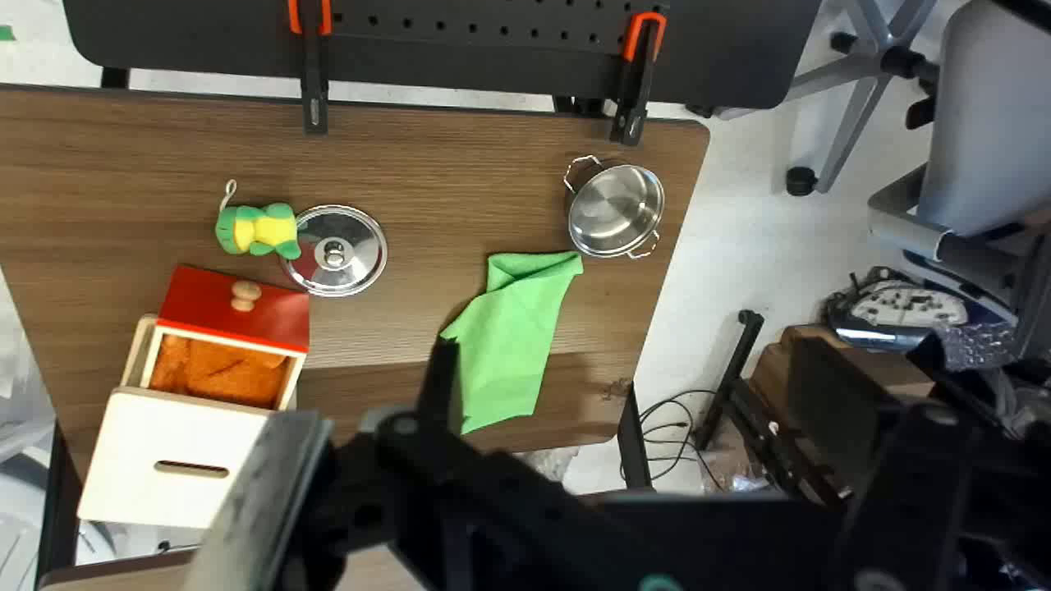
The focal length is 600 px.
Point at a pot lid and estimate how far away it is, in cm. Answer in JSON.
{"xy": [340, 271], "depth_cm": 56.2}
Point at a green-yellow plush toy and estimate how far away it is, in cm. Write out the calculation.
Pixel: (260, 230)
Edges: (218, 215), (295, 222)
Span in pixels = √((295 - 218)² + (222 - 215)²) = 77 px
Actual span ≈ 6.0 cm
Distance from the camera = focal length · actual span / span in pixels = 600 · 6.0 / 77 = 46.8 cm
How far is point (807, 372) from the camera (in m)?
0.151
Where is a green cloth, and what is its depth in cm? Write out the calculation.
Pixel: (514, 344)
Edges: (450, 320), (549, 354)
Span in pixels = √((549 - 450)² + (354 - 320)²) = 105 px
Actual span ≈ 11.5 cm
Distance from the camera = focal length · actual span / span in pixels = 600 · 11.5 / 105 = 65.7 cm
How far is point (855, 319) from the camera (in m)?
1.599
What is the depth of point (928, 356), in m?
1.481
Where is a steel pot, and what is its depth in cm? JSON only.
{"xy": [616, 209], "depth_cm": 58.8}
